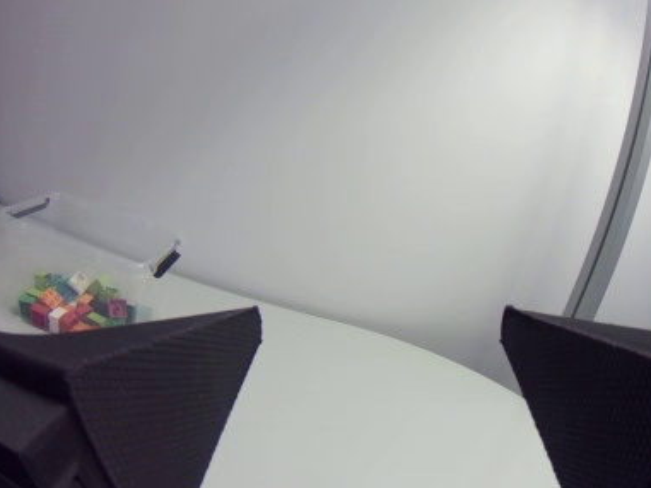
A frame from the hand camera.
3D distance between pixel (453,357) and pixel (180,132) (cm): 85
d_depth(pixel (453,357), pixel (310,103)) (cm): 16
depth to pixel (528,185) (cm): 81
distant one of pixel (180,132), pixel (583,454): pixel (180,132)
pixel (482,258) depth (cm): 86
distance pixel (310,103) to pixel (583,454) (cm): 80
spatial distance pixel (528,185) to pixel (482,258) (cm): 21
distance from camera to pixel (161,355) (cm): 6
